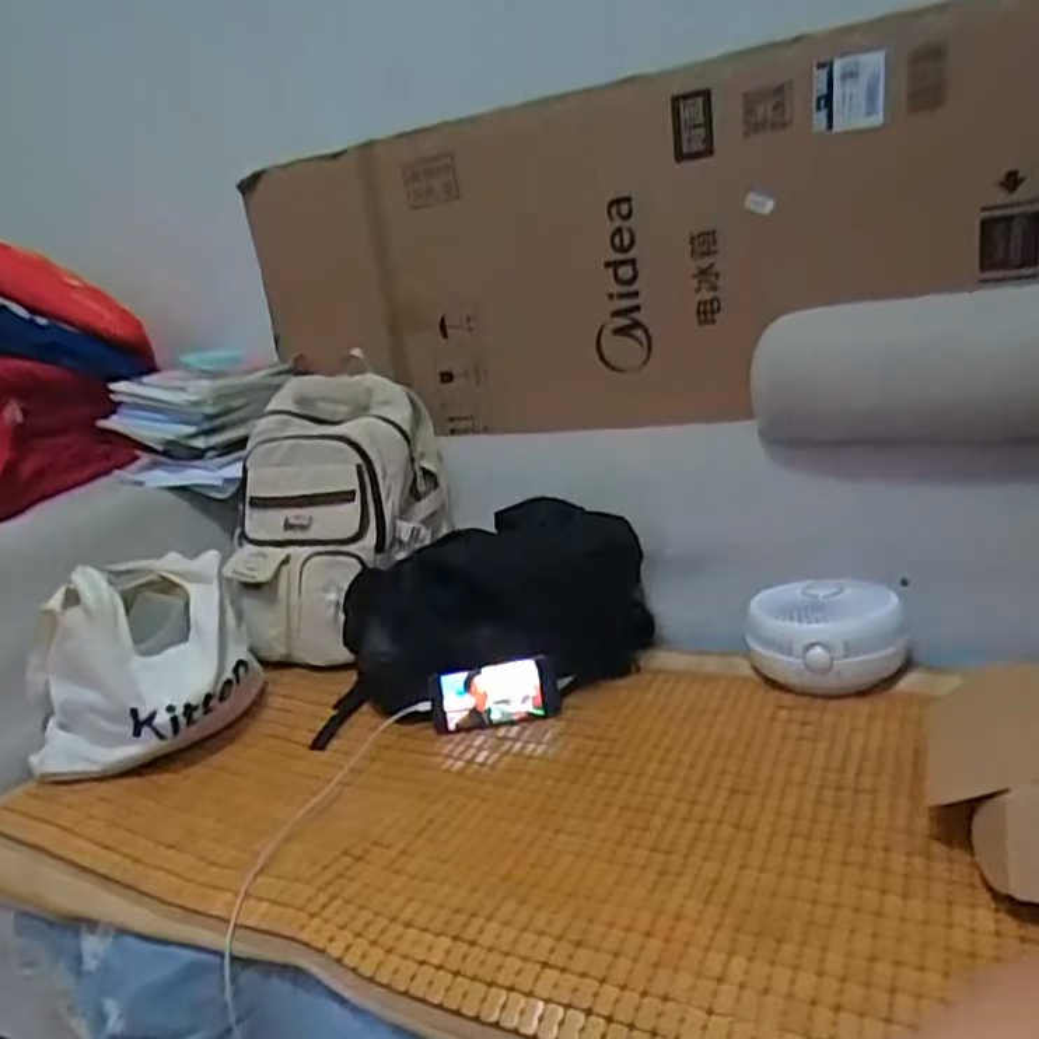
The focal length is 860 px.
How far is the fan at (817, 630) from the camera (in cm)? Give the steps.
Opposite edges: (744, 636), (909, 636)
True size ~ 21.4 cm
Size in the image = 909 - 744 = 165 px
Distance = focal length * true size / size in the image = 860 * 21.4 / 165 = 111.5 cm
